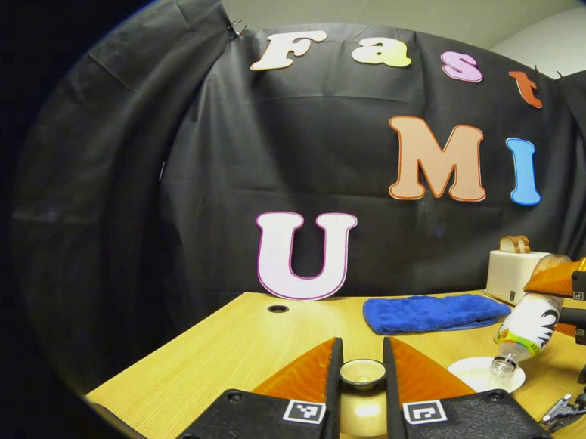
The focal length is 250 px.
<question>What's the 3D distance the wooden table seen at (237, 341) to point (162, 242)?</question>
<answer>About 47.4 cm, straight-line.</answer>
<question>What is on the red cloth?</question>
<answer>The cloth is blue, not red, and nothing is on it.</answer>
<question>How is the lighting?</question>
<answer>Bright and even on the table</answer>
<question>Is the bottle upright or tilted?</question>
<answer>The bottle is tilted, with its cap end pointing down.</answer>
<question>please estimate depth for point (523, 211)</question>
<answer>It's about 62.2 cm away.</answer>
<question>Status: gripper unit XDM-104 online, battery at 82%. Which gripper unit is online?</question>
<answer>XDM-104</answer>
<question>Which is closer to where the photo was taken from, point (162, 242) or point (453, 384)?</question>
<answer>Pretty sure it's point (453, 384).</answer>
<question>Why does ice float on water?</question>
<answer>Ice is less dense than liquid water because water expands when it freezes.</answer>
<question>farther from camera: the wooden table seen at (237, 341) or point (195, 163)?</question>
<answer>Point (195, 163) is further.</answer>
